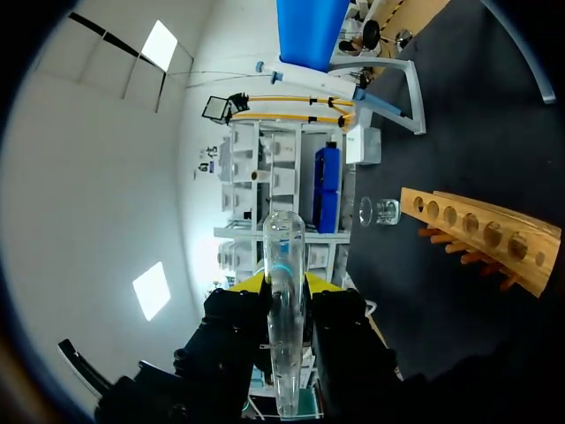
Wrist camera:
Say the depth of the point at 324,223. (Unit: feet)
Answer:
6.0ft
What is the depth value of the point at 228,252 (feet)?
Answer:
6.6ft
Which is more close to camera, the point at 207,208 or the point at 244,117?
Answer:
the point at 244,117
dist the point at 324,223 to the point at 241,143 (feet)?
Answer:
3.8ft
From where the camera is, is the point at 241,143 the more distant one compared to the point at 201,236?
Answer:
no
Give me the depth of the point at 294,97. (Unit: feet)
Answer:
5.7ft
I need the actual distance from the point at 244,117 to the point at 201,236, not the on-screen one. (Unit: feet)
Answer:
5.8ft
